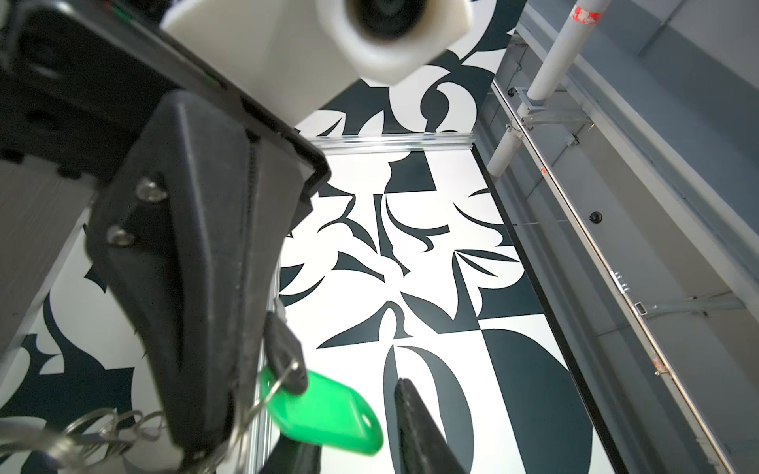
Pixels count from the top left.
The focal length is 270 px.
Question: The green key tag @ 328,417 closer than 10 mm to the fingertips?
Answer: No

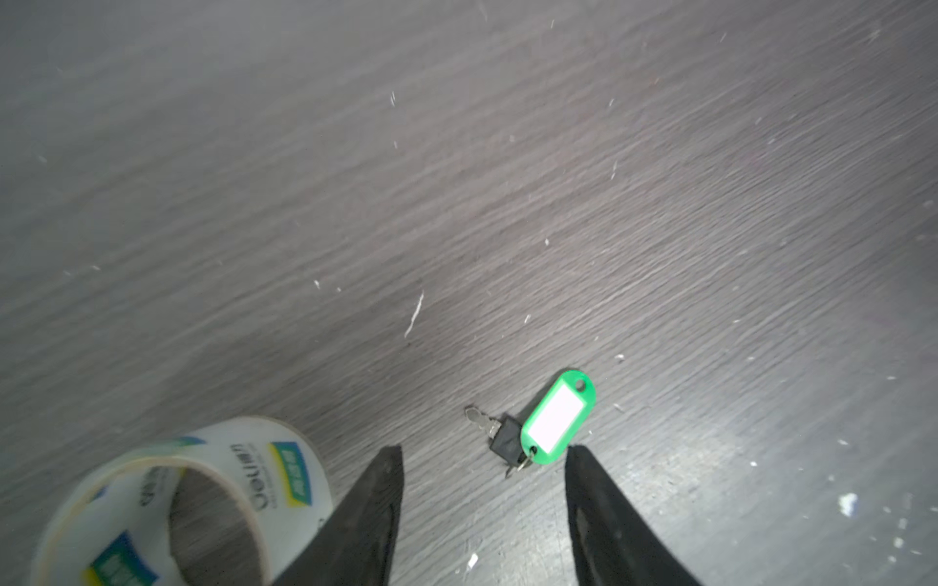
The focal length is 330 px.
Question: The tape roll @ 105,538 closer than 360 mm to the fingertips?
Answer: Yes

